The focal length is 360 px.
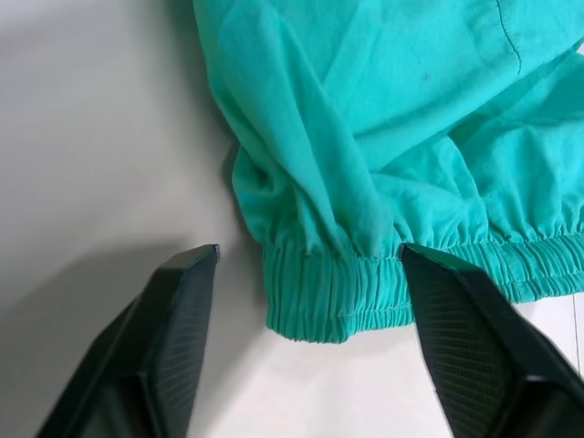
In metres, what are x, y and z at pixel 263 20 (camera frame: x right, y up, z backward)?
(-0.007, 0.050, -0.090)

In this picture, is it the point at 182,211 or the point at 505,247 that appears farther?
the point at 505,247

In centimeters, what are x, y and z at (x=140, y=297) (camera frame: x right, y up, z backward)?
(-2.9, -1.6, -6.9)

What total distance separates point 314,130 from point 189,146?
0.036 meters

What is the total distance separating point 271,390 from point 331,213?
58mm

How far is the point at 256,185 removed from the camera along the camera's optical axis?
10.5 cm

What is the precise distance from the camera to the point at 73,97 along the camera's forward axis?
91 mm

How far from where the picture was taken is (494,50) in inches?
5.87

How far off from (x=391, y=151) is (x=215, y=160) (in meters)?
0.060

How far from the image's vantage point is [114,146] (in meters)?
0.095

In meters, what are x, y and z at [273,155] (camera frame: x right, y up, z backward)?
(-0.005, 0.017, -0.099)

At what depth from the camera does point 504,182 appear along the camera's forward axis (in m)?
0.150

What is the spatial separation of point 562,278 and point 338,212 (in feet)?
0.352

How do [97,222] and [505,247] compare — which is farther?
[505,247]

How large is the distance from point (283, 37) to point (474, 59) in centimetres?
9.4

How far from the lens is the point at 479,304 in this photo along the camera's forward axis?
66 mm

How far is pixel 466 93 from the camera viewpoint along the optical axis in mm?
140

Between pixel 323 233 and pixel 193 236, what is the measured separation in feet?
0.122

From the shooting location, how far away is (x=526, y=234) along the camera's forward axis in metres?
0.149

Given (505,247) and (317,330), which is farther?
(505,247)

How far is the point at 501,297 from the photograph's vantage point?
0.067m
